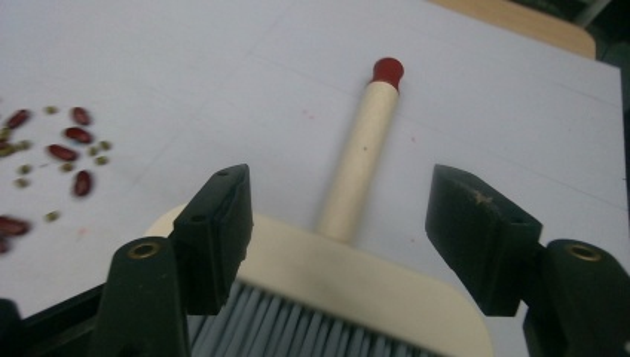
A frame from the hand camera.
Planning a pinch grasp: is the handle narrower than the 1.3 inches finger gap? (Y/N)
Y
